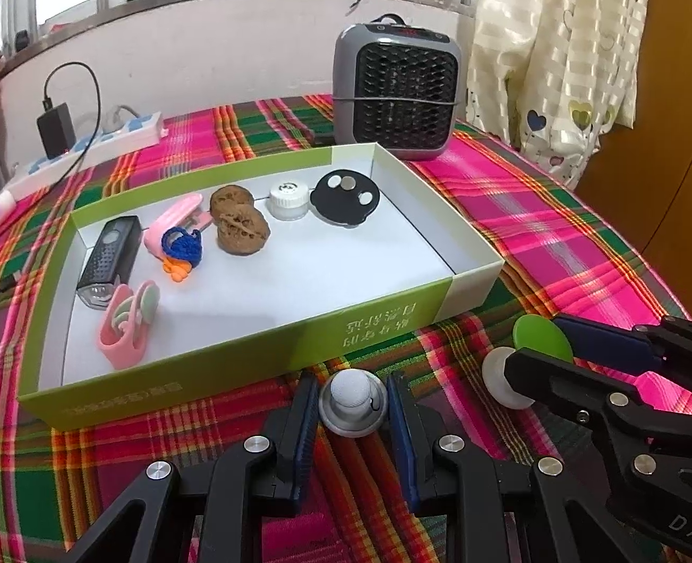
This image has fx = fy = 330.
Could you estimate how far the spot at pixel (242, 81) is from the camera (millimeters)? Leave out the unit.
459

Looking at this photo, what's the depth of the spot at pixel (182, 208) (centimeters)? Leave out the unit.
18.2

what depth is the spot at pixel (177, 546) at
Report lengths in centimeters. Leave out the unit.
4.8

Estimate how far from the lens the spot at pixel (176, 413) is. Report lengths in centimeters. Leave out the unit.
11.9

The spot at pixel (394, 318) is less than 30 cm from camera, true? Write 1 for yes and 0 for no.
1

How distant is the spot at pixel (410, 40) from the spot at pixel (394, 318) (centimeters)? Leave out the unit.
22.9

